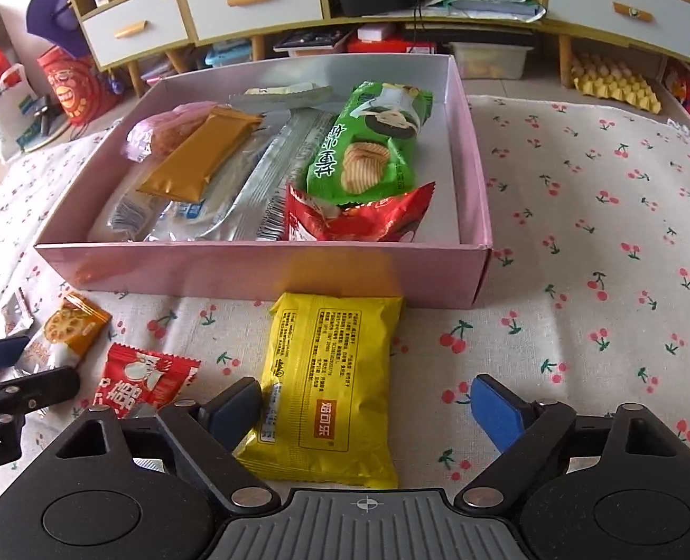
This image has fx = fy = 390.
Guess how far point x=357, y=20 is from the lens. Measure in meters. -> 0.818 meters
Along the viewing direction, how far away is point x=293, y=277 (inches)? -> 6.9 inches
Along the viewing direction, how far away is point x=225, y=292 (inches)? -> 7.6 inches
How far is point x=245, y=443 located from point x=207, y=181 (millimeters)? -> 145 millimeters
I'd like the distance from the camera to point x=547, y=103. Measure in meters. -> 0.282 meters
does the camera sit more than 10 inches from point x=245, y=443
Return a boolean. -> False
